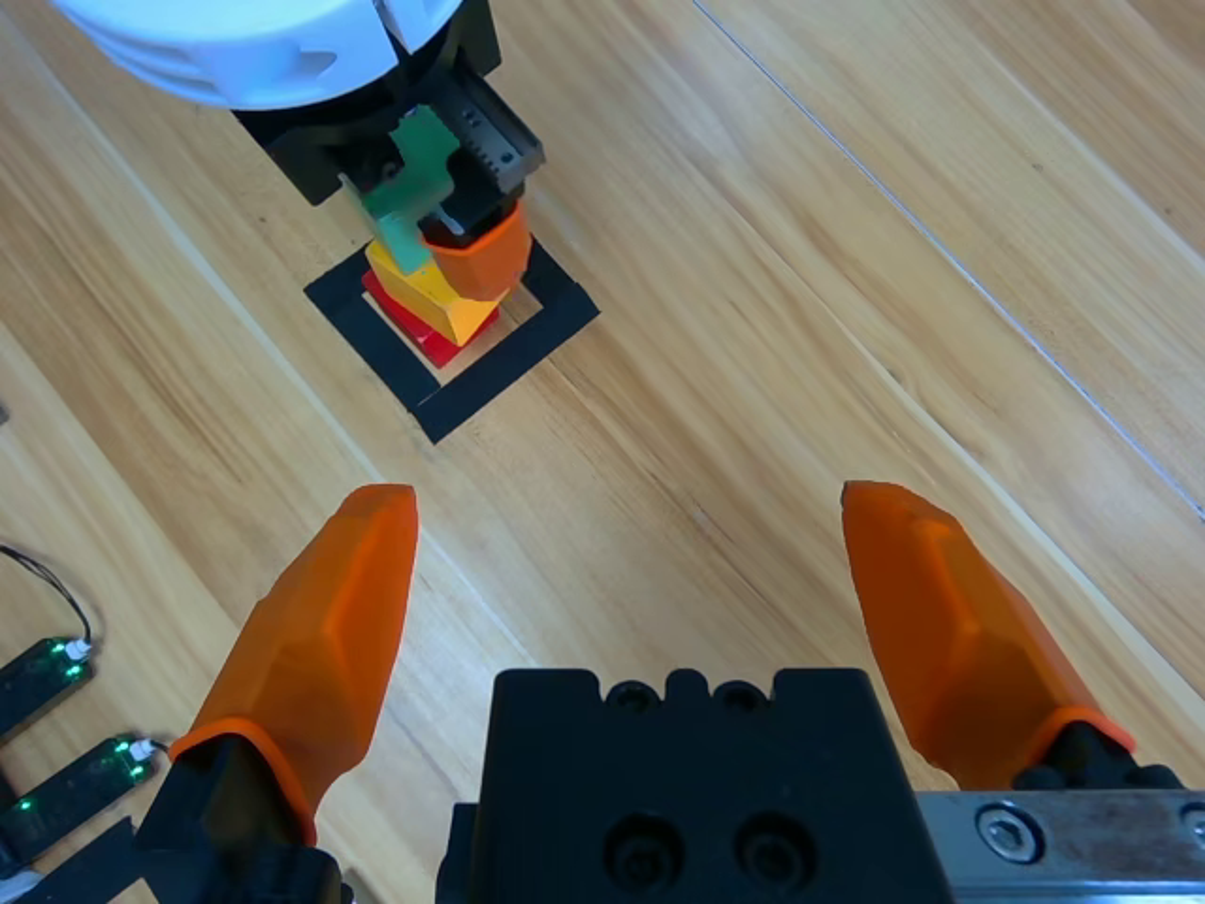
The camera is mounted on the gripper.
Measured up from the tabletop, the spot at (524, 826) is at 10.6 inches.
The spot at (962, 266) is 0.0 inches above the tabletop.
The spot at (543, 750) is 10.4 inches above the tabletop.
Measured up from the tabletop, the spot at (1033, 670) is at 9.7 inches.
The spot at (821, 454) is 0.0 inches above the tabletop.
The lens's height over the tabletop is 13.4 inches.
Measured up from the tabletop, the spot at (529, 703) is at 10.3 inches.
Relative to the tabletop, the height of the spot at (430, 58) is 7.2 inches.
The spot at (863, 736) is 10.4 inches above the tabletop.
